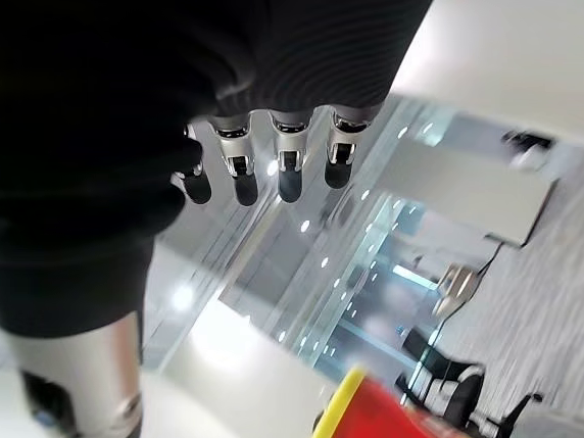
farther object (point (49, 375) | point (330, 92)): Point (330, 92)
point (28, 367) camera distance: 6 cm
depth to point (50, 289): 5 cm
